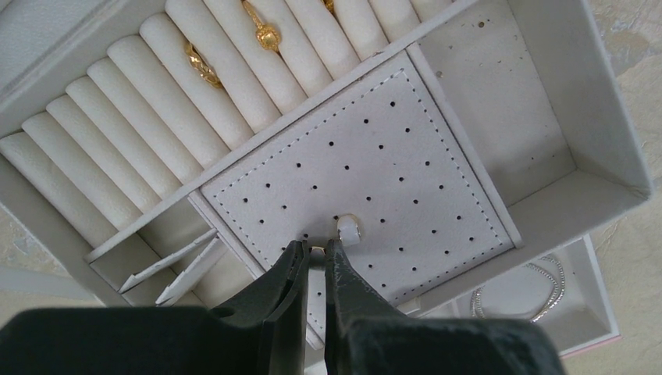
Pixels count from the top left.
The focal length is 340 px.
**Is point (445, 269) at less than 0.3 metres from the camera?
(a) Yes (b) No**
(a)

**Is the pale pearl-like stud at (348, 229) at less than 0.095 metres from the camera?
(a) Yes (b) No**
(b)

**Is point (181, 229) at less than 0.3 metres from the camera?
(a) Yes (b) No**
(a)

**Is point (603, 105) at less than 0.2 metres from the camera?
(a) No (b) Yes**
(b)

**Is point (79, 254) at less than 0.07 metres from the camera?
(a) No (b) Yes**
(a)

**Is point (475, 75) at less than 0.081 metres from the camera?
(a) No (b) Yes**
(a)

